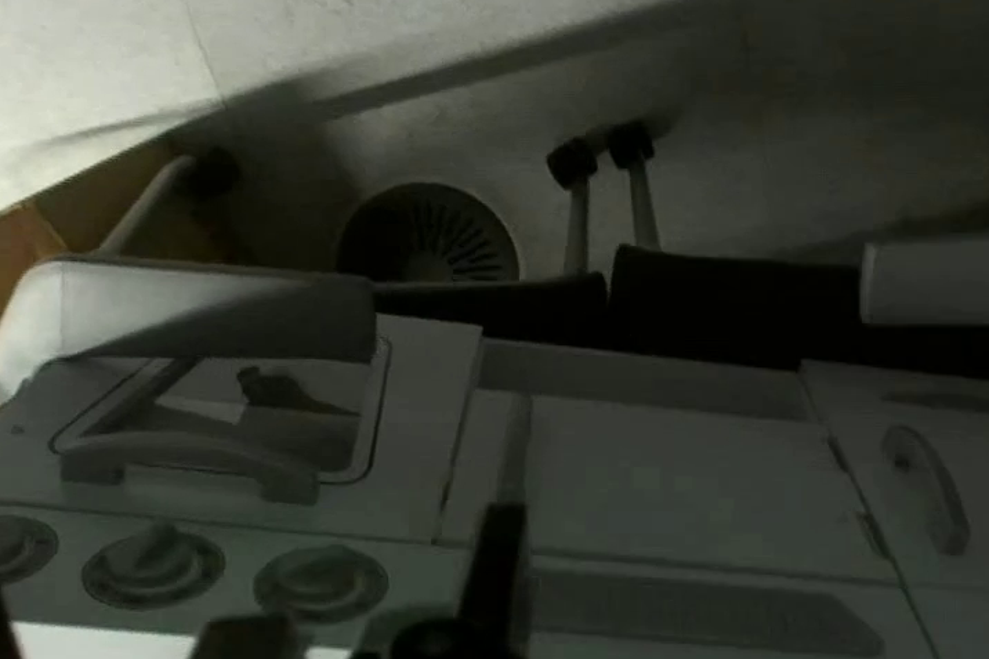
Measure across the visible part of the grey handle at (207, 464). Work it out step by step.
True size ≈ 12.6 cm
Endpoints: (61, 450), (317, 476)
Apparent size = √((317 - 61)² + (476 - 450)²) = 257 px
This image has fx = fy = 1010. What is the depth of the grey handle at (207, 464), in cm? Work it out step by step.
Depth = focal length × true size / apparent size = 1010 × 12.6 / 257 = 49.5 cm
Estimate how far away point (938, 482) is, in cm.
59.3
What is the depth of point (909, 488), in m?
0.628
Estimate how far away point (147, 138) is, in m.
1.241
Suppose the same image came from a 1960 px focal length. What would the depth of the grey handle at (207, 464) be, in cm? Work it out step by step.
Depth = focal length × true size / apparent size = 1960 × 12.6 / 257 = 96.1 cm
